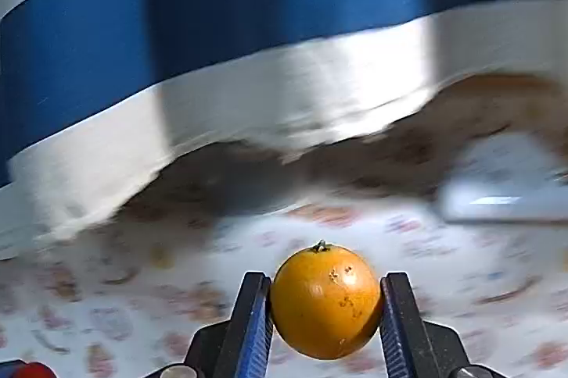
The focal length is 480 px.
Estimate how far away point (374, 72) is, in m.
0.214
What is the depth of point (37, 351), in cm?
35.0
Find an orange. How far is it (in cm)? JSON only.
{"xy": [323, 296], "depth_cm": 10.6}
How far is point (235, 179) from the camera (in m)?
0.302
